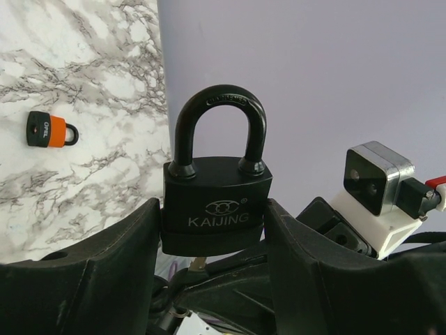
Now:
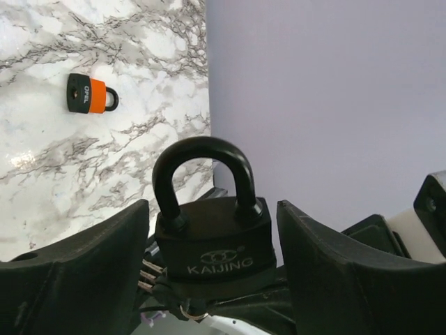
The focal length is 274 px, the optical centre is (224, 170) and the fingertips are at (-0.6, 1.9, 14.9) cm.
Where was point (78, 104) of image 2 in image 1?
[37, 138]
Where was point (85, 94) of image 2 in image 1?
[44, 129]
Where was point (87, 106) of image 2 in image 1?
[46, 140]
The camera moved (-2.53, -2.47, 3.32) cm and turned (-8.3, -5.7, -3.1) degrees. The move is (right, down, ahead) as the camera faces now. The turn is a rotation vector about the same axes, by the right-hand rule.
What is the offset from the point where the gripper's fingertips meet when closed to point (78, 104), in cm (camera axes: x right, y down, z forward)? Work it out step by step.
Same point in image 1: (37, 138)
Lens distortion: small
Without the rotation = (37, 138) rotated by (8.3, 5.7, 3.1) degrees = (73, 91)
Disparity in y = 91 - 104 = -13 px
Pixels from centre = 91 - 170 = -79 px
Depth = (focal length * move down - pixels from centre * move ahead) / disparity = (274 * (-2.47) - (-79) * 3.32) / (-13) = (-676.78 - (-262.28)) / (-13) = -414.5 / (-13) = 31.9 cm
Right of the camera ≈ -17.3 cm
Down from the camera ≈ -7.8 cm
Offset = (right, down, depth) - fingertips = (-17.3, -7.8, 31.9) - (-0.6, 1.9, 14.9) = (-16.7, -9.7, 17.0) cm
Between the fingers? no
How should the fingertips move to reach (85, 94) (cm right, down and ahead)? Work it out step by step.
Same point in image 1: (44, 129)
Lens distortion: small
Without the rotation = (44, 129) rotated by (8.3, 5.7, 3.1) degrees = (79, 82)
Disparity in y = 82 - 94 = -12 px
Pixels from centre = 82 - 170 = -88 px
Depth = (focal length * move down - pixels from centre * move ahead) / disparity = (274 * (-2.47) - (-88) * 3.32) / (-12) = (-676.78 - (-292.16)) / (-12) = -384.62 / (-12) = 32.1 cm
Right of the camera ≈ -16.5 cm
Down from the camera ≈ -9.0 cm
Offset = (right, down, depth) - fingertips = (-16.5, -9.0, 32.1) - (-0.6, 1.9, 14.9) = (-15.9, -10.9, 17.2) cm
Between the fingers? no
